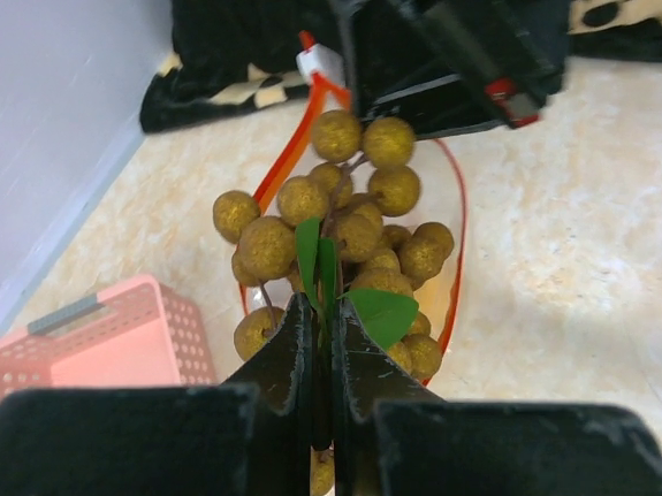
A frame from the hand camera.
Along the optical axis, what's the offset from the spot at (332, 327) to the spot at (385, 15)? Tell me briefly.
Around 3.3 cm deeper.
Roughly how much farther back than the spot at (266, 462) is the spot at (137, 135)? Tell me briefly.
It's 52.6 cm farther away.
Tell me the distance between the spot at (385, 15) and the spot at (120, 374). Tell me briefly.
roughly 45.6 cm
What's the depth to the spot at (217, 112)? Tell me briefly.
I'd say 53.6 cm.
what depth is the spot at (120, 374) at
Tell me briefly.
It's 47.1 cm away.
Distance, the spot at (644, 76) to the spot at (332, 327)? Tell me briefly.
Around 47.3 cm.
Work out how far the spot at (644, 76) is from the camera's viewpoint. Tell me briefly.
Close to 43.2 cm.
